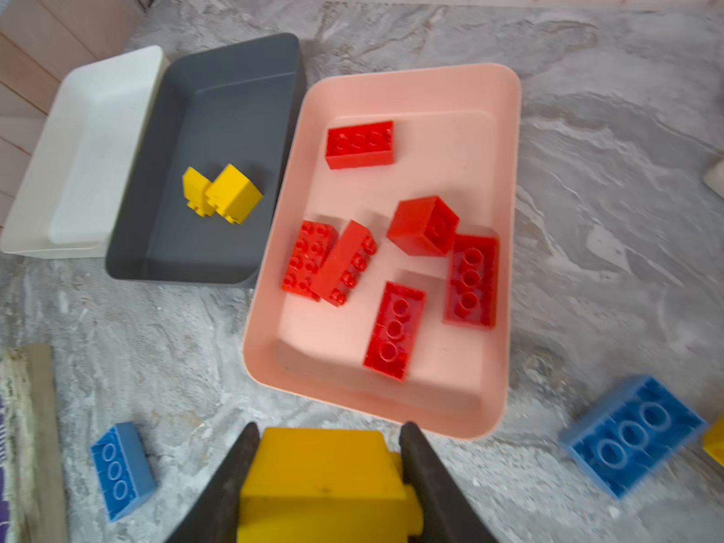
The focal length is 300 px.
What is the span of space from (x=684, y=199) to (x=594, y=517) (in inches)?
8.48

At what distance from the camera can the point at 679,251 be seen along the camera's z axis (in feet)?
0.78

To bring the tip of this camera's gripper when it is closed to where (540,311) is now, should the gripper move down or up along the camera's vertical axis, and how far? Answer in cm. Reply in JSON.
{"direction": "up", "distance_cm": 2.1}

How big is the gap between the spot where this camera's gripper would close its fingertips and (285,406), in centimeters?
17.8

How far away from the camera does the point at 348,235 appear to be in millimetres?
246

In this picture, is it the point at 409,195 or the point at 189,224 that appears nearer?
the point at 409,195

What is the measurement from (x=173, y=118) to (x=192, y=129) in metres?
0.03

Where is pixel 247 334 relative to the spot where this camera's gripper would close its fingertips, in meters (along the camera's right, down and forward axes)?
(-0.081, -0.002, 0.139)

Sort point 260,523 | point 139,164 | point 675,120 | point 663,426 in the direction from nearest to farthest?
1. point 260,523
2. point 663,426
3. point 675,120
4. point 139,164

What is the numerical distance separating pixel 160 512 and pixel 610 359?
0.37 meters

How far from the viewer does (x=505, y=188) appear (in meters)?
0.24

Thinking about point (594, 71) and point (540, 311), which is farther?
point (594, 71)

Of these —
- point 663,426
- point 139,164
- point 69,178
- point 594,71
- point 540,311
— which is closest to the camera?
point 663,426

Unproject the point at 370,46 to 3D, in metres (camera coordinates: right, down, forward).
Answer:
(0.008, -0.243, 0.348)

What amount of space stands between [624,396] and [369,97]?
0.29 meters

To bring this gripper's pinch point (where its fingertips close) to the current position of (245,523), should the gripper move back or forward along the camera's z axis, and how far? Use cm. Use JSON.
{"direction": "back", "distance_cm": 3.5}

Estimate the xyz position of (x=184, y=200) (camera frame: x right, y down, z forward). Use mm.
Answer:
(-211, -78, 336)

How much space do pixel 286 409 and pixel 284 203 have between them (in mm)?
167

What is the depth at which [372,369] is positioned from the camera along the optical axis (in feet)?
0.81

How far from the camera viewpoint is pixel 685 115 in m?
0.26

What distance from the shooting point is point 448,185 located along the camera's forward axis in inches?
11.02

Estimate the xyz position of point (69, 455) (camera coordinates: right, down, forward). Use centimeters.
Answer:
(-29.4, 17.4, 27.6)

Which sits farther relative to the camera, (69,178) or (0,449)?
(69,178)

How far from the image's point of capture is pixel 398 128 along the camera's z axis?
30.6cm

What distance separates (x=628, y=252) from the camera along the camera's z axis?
0.24m

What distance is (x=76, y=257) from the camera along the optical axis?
336 mm

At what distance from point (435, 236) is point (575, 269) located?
0.355 ft
